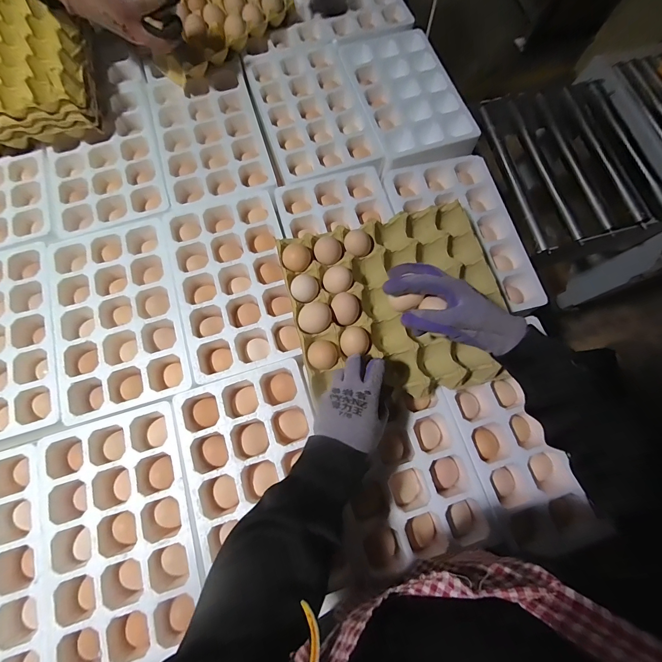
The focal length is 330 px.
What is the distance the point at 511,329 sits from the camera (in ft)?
1.118

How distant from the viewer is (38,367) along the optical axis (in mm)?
510

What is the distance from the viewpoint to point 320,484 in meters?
0.318

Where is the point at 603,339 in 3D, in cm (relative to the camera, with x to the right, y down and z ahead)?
(122.0, 3.9, 148.9)

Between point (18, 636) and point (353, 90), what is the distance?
99.6cm

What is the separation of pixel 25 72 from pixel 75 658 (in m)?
0.852

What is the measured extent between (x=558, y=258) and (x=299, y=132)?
3.094ft

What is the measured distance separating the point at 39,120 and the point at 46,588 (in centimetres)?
69.5

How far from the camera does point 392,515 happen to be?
42.9cm

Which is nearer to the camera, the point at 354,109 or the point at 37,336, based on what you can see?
the point at 37,336

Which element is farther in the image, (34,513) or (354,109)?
(354,109)

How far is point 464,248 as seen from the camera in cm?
51.1

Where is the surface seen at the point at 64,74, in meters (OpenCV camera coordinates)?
(-0.439, -0.423, 0.547)

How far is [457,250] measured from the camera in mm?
521

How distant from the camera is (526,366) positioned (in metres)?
0.357

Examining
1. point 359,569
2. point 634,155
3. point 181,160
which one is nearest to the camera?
point 359,569

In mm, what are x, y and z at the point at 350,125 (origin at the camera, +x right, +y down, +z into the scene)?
(38, -396, 640)

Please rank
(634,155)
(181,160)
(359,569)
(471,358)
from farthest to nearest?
(634,155) > (181,160) > (471,358) > (359,569)

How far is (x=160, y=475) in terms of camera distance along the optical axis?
46.3 cm

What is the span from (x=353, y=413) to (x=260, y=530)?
0.461 ft

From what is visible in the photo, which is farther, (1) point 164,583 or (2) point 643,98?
(2) point 643,98

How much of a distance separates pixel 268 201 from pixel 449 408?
17.49 inches

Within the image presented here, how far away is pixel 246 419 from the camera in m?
0.464
